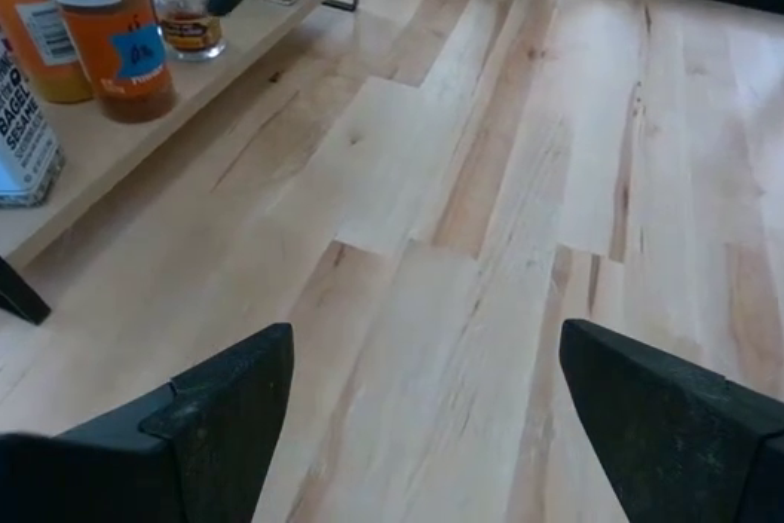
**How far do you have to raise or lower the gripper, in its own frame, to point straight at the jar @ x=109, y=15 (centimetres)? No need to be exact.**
up: 9 cm

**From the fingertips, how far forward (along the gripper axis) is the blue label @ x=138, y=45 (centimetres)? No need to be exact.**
~18 cm

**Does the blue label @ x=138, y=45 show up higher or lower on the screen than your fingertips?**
higher

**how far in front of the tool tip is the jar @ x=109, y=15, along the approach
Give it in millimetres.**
~164 mm

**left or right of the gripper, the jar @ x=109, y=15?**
left

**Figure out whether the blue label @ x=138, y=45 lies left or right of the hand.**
left

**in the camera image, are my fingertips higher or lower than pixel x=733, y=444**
higher

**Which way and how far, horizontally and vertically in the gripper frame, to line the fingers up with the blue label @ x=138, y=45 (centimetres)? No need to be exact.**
left: 14 cm, then up: 8 cm

